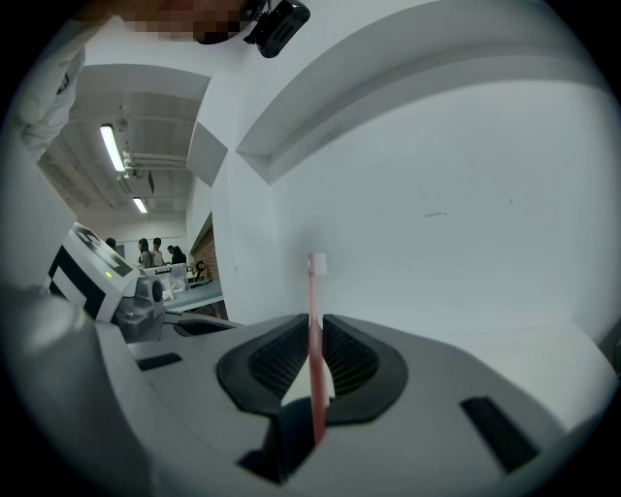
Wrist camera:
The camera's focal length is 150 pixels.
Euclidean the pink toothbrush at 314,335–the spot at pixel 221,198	0.669 m
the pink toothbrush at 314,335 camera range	0.102 m
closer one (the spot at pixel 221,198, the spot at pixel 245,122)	the spot at pixel 245,122
